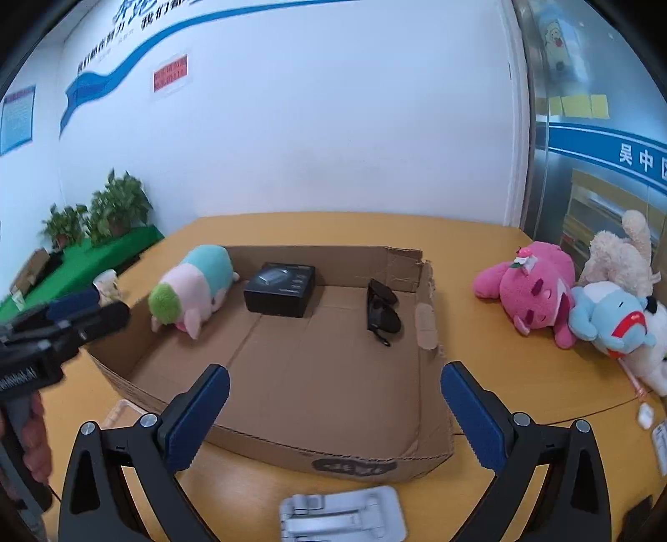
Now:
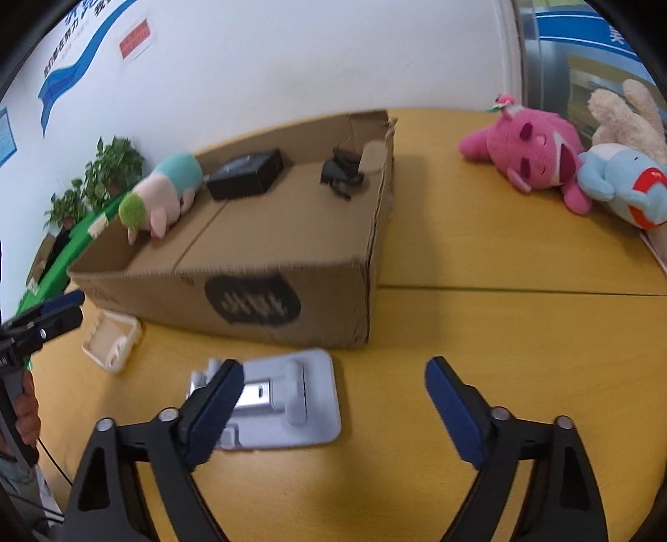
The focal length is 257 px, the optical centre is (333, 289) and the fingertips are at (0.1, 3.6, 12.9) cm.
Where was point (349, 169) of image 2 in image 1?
[389, 313]
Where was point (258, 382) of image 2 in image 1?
[349, 512]
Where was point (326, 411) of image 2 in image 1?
[397, 526]
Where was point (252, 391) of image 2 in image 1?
[345, 518]
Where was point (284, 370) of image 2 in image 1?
[368, 504]
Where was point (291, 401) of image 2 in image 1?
[376, 524]
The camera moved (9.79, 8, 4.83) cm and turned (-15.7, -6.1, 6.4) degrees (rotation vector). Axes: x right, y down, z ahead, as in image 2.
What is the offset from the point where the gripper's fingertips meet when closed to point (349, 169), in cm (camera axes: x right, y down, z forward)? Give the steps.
Match in image 1: (389, 313)
Lens distortion: small
With the camera's turn undone = (389, 313) rotated by (15.7, 6.1, -6.4) degrees = (418, 233)
Disparity in x = 418 - 349 = 69 px
Pixels from centre = 418 - 333 = 85 px
Depth = (focal length · move right - pixels from centre · move ahead) / disparity = (257 · 9.79 - 85 · 4.83) / 69 = (2516.03 - 410.55) / 69 = 2105.48 / 69 = 30.5 cm
Right of the camera ≈ 2.1 cm
Down from the camera ≈ -15.4 cm
From the fingertips = (right, down, depth) - fingertips = (2.1, -15.4, 30.5) - (0.1, 3.6, 12.9) = (2.0, -19.0, 17.6) cm
Between the fingers? no
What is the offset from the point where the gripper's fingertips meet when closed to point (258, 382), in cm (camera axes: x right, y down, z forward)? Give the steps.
Match in image 1: (349, 512)
Lens distortion: too large to triangulate
Depth by eye ≈ 15.2 cm
Right of the camera ≈ -4.8 cm
Down from the camera ≈ 6.0 cm
From the fingertips = (right, down, depth) - fingertips = (-4.8, 6.0, 15.2) - (0.1, 3.6, 12.9) = (-4.9, 2.4, 2.3) cm
Between the fingers? no
